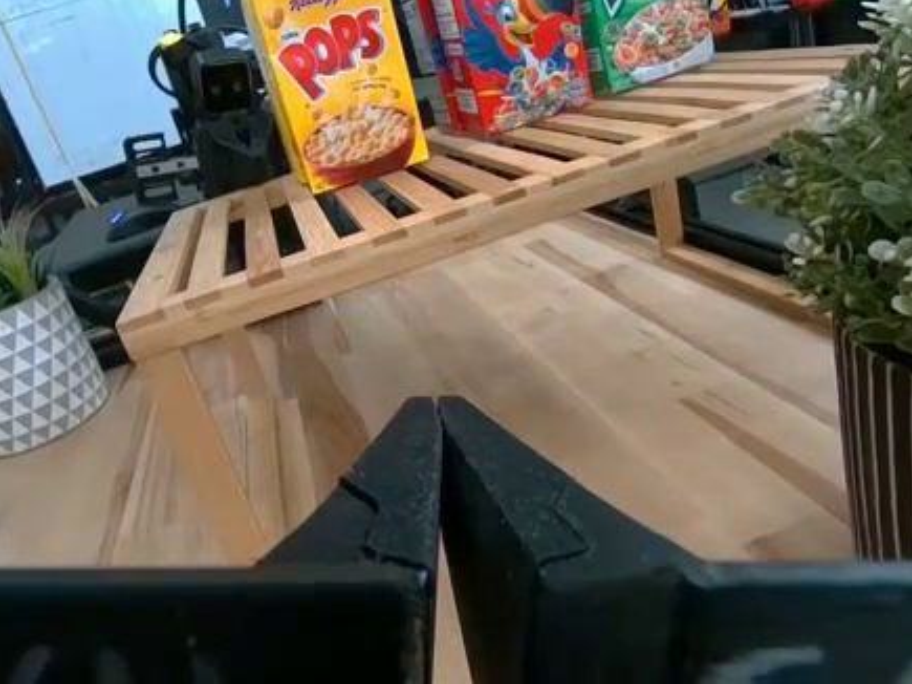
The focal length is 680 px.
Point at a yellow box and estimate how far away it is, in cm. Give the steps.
Location: (319, 19)
Edges: (269, 86), (400, 49)
Size in pixels = √((400 − 269)² + (86 − 49)²) = 136 px
True size ≈ 7.6 cm
Distance = focal length × true size ÷ size in pixels = 680 × 7.6 ÷ 136 = 38.0 cm
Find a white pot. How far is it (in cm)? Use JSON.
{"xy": [13, 366], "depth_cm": 57.8}
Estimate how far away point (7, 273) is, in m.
0.60
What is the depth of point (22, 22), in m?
2.69
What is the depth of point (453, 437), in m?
0.09
